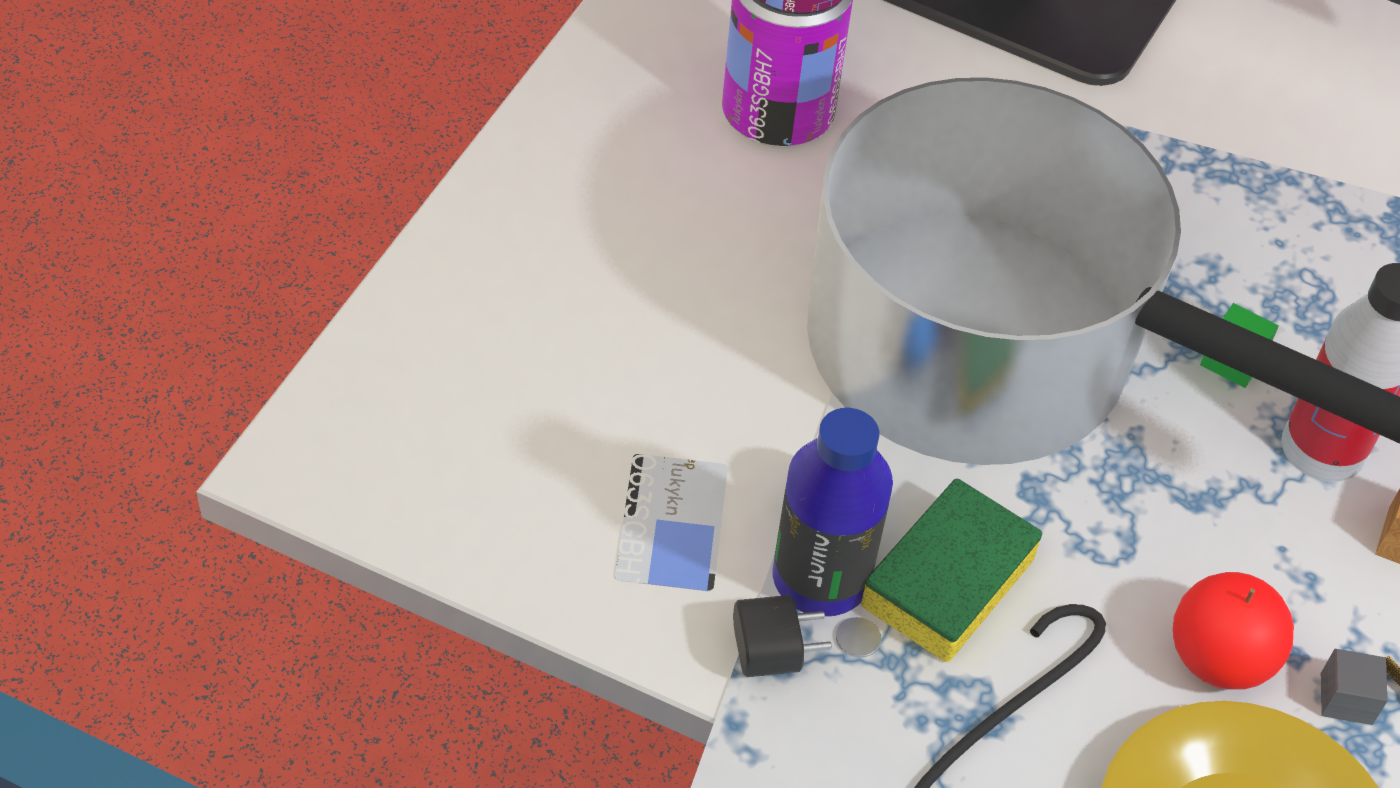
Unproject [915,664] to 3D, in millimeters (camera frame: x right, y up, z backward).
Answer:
(114, -143, -1115)

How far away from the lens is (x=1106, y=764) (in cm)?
108.5

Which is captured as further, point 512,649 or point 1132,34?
point 1132,34

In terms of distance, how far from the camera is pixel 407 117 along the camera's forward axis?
7.604 feet

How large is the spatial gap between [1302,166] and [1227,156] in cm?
4.9

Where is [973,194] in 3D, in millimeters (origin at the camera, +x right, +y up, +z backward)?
(169, 123, -1300)

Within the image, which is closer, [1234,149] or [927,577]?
[927,577]

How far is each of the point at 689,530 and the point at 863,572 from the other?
10.7 cm

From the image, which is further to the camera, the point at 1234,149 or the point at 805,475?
the point at 1234,149

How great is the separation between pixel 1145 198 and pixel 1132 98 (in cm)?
20.5

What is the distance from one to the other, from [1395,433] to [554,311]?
1.583 feet

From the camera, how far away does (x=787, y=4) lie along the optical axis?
4.118 feet

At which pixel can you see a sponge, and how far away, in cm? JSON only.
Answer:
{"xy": [951, 569], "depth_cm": 112.1}

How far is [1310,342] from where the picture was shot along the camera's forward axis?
127.3 cm

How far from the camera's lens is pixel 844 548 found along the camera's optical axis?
42.49 inches

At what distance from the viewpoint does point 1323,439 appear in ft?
3.883

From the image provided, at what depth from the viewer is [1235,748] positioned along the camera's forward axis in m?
1.084

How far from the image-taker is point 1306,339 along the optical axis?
1.274m
